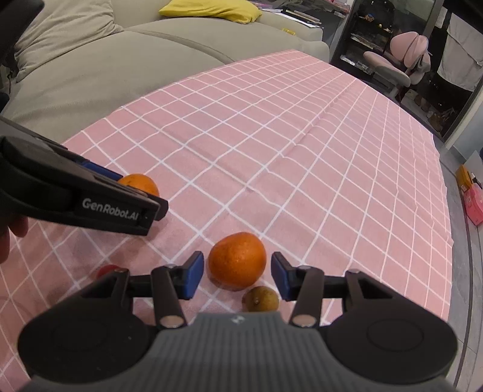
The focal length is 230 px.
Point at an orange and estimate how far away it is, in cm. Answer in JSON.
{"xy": [237, 259], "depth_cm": 14.9}
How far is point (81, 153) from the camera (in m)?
0.235
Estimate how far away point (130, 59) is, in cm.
42.6
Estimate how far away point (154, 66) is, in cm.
42.0
